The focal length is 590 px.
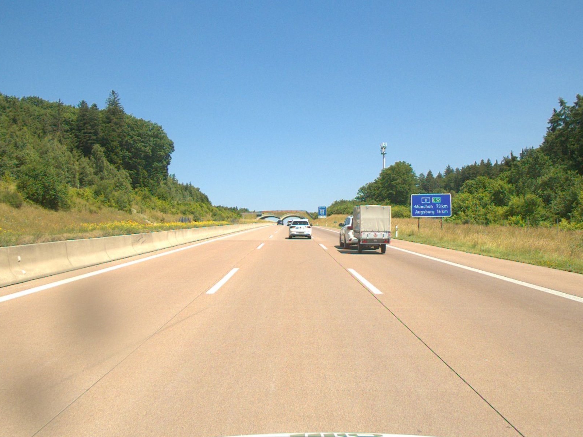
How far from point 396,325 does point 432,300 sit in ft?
9.33

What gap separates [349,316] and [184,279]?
648 cm

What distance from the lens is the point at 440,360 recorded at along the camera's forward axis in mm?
6436

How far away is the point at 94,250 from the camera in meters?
19.4

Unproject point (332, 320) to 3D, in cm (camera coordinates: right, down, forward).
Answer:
(62, 148, 892)

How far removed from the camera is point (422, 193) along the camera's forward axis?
169 feet

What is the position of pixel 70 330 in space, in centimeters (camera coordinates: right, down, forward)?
(-305, 148, 822)

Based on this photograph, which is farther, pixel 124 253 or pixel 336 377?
pixel 124 253

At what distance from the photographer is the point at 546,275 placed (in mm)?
16443

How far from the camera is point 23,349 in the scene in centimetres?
695

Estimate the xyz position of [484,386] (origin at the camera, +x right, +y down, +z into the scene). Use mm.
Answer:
(1798, 1487, 5440)

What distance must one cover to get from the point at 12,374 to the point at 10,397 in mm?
810

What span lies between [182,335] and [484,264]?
48.2ft

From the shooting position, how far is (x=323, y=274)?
647 inches

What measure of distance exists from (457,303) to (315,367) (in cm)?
545

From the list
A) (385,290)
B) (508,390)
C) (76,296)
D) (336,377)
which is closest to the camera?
(508,390)

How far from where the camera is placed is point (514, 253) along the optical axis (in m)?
25.3

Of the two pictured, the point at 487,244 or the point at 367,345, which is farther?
the point at 487,244

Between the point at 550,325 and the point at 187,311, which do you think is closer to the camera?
the point at 550,325

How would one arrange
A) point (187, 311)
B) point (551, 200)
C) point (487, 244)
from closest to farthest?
point (187, 311)
point (487, 244)
point (551, 200)

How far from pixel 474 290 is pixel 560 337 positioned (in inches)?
205

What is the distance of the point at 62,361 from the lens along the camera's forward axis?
21.0ft

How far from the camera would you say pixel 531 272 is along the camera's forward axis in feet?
56.6
